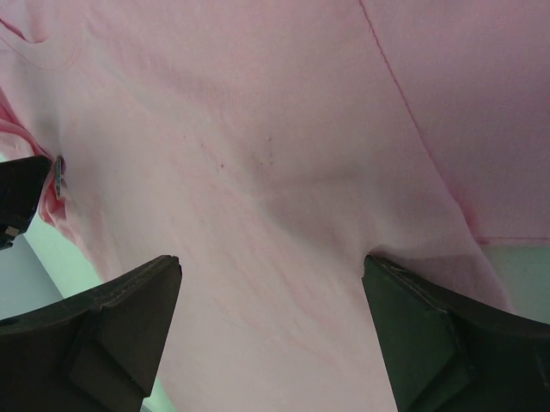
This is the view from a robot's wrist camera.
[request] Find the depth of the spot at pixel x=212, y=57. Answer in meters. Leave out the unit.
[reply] 0.150
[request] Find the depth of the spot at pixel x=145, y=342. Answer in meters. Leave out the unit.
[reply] 0.109
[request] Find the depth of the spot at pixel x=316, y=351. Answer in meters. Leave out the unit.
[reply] 0.206
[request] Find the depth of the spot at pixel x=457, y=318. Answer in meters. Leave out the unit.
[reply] 0.075
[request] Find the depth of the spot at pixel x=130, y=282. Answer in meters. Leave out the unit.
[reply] 0.103
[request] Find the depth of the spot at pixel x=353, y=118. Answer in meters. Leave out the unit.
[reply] 0.122
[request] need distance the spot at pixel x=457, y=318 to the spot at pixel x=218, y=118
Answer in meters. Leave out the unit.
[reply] 0.132
